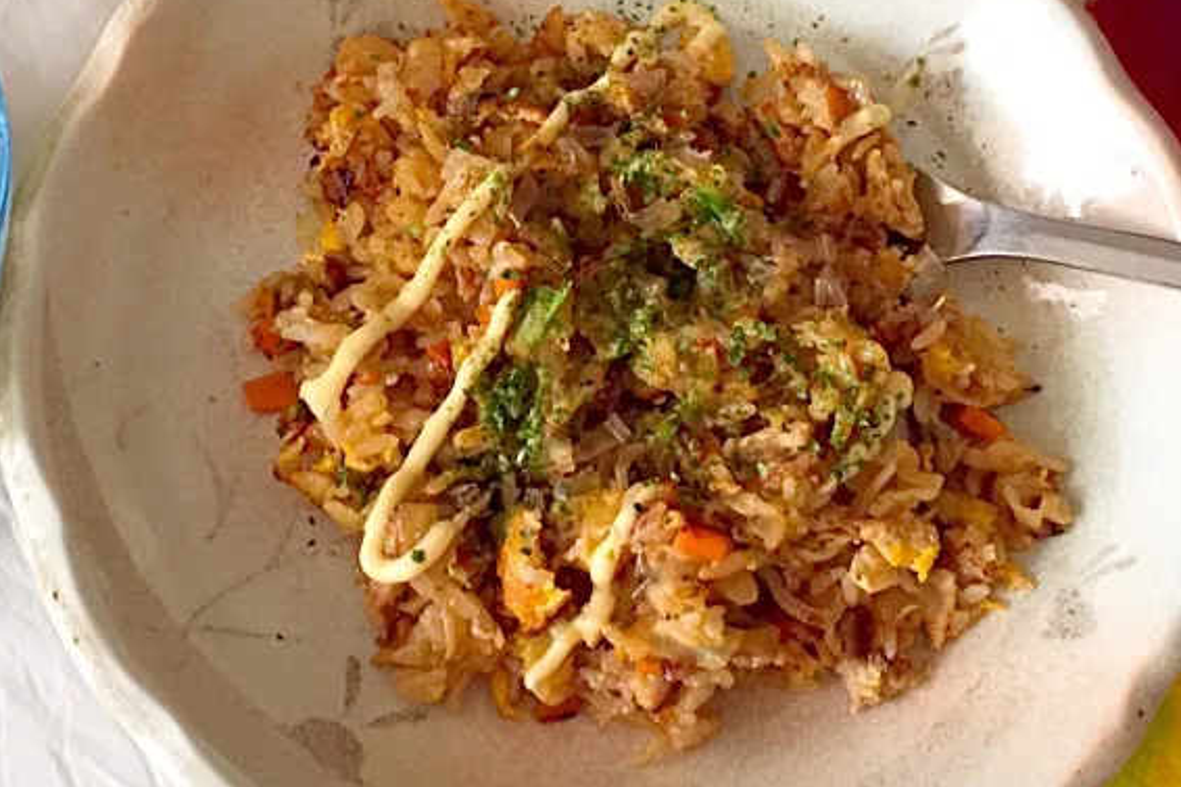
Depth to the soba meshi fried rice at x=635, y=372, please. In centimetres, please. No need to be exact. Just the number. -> 39
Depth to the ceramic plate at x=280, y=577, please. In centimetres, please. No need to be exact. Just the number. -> 39
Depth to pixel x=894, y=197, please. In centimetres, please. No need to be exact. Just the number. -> 40
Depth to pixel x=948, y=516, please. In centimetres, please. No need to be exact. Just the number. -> 39
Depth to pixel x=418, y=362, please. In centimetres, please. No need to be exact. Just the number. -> 40
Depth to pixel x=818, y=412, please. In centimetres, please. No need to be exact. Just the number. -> 39
